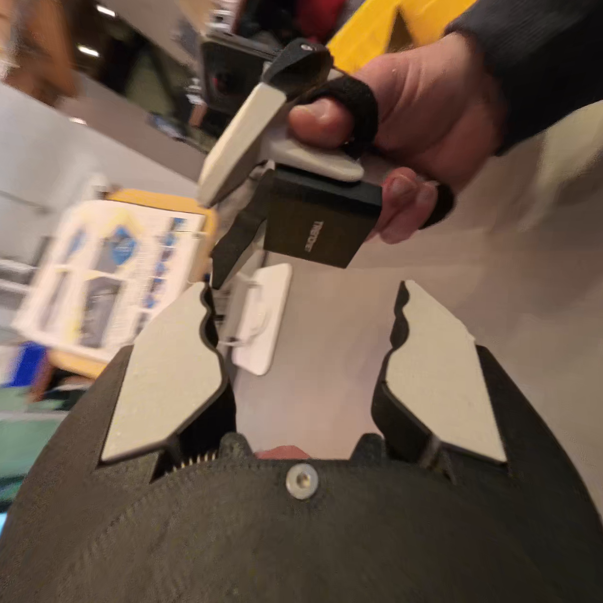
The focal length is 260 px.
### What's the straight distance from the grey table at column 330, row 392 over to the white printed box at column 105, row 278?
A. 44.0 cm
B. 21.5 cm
A. 44.0 cm

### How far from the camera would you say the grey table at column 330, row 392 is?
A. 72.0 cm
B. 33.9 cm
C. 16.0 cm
B. 33.9 cm

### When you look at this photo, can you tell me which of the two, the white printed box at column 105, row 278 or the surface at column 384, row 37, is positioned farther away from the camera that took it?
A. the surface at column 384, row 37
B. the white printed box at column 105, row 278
B. the white printed box at column 105, row 278

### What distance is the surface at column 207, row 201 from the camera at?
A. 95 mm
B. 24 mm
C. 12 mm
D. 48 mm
A. 95 mm

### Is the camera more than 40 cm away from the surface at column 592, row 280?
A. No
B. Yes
A. No

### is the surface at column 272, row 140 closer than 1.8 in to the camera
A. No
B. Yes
A. No

